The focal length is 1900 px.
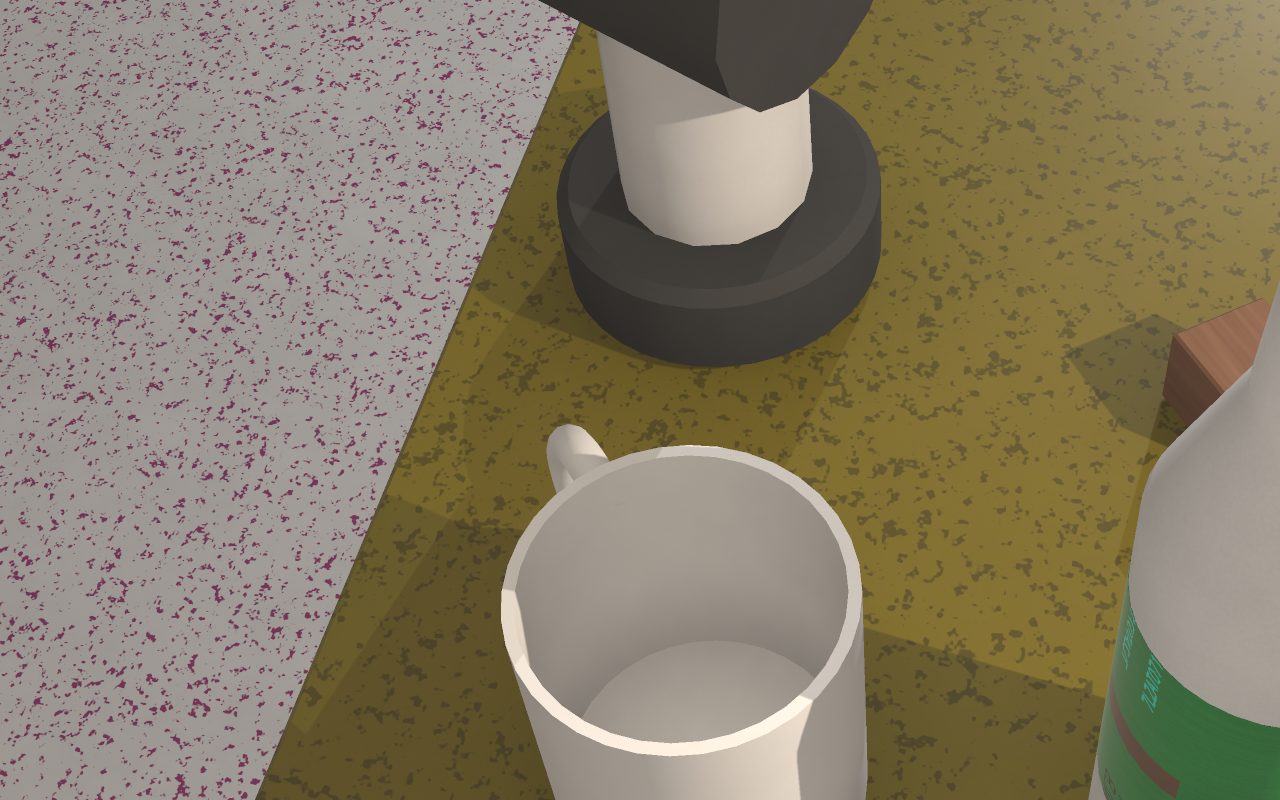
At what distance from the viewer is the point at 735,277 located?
21.52 inches

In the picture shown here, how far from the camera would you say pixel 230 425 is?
1.622 meters

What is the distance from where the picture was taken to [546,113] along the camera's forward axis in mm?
647

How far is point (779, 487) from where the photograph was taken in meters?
0.439

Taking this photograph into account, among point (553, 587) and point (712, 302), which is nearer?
point (553, 587)

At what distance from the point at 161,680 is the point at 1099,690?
1106 mm

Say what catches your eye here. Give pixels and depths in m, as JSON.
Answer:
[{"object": "mug", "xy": [688, 629], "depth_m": 0.505}]

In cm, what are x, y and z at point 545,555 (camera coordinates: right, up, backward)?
(-2.2, -3.6, -44.3)

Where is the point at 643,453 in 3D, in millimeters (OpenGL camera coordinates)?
(1, -13, -445)

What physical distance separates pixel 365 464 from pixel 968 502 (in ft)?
3.596

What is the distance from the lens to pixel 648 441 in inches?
21.96

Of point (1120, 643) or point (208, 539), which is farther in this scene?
point (208, 539)

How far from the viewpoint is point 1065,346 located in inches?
22.15

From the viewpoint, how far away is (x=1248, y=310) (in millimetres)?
527

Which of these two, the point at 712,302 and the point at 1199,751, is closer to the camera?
the point at 1199,751

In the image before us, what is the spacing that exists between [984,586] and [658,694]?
0.094 meters

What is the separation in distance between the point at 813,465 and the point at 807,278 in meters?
0.054

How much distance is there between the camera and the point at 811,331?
1.853 ft
